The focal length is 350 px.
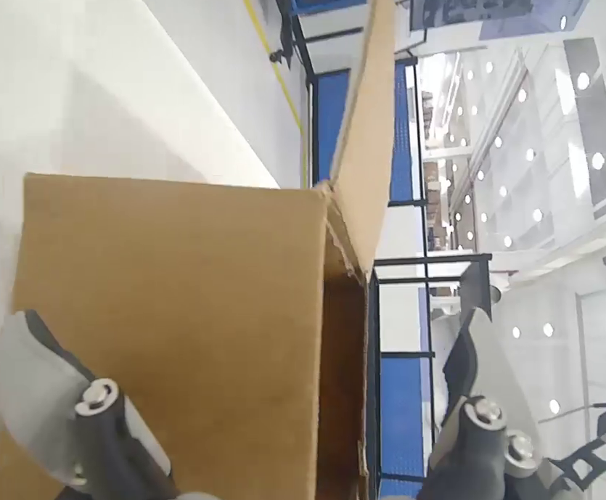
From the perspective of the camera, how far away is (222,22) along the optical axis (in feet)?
6.449

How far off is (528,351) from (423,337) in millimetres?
3316

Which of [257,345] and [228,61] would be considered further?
[228,61]

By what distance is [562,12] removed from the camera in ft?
9.574

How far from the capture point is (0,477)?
0.141 meters

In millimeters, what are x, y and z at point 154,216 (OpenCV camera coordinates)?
(-67, -15, 158)

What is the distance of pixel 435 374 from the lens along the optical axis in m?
3.068

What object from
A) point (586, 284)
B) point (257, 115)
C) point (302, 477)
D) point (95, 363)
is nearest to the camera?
point (302, 477)

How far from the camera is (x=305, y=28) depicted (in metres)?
3.321

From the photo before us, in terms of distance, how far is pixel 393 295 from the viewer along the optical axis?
3.143 metres

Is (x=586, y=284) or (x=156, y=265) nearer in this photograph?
(x=156, y=265)

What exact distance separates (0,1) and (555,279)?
611.0 cm

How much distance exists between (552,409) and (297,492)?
19.920 feet

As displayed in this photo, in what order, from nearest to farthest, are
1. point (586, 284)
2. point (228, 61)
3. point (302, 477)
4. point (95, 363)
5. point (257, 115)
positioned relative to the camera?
point (302, 477)
point (95, 363)
point (228, 61)
point (257, 115)
point (586, 284)

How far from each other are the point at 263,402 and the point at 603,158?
201.10 inches

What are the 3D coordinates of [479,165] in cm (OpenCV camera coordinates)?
(277.3, -131.9, 565.5)

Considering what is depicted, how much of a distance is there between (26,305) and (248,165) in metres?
0.369

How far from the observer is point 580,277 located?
450.7 centimetres

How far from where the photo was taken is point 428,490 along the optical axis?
65 mm

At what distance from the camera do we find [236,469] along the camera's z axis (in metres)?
0.127

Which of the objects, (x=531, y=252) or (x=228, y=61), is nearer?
(x=228, y=61)

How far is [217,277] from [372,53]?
124 mm

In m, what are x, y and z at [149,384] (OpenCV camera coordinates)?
(-0.066, 0.057, 0.141)
